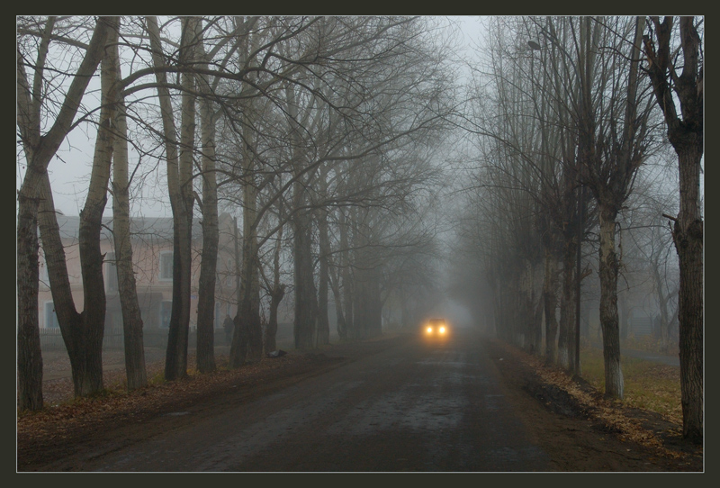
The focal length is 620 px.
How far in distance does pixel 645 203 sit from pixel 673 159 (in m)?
4.92

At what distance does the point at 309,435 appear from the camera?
847 centimetres

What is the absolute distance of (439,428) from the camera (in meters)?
9.17

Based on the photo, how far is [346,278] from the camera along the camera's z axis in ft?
129

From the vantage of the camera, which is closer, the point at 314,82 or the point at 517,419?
the point at 517,419

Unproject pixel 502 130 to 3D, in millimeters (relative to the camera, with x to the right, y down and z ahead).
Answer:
(5684, -4537, 24578)

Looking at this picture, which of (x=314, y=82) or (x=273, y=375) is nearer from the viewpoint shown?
(x=273, y=375)

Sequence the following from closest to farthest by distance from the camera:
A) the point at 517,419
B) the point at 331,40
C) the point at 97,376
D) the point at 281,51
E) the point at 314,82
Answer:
the point at 517,419, the point at 97,376, the point at 331,40, the point at 281,51, the point at 314,82

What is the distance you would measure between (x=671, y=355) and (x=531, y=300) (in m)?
8.32

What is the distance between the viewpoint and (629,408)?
38.5 ft

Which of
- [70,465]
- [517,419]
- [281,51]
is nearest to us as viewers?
[70,465]

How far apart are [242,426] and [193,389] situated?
5.69m

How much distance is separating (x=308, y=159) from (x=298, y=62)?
39.5ft

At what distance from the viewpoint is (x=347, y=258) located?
3662 centimetres

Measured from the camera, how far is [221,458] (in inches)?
279

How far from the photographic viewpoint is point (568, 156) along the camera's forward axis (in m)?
17.1

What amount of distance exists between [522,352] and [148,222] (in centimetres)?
2742

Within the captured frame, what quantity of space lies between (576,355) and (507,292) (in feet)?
84.9

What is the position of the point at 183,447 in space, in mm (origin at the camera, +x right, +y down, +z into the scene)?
(-2209, 2535, 7703)

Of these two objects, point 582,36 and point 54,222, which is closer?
point 54,222

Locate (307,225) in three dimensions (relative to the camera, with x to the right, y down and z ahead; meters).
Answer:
(-2.29, -0.80, 26.78)

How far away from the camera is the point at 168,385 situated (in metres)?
14.8

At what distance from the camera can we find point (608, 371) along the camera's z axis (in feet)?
43.7
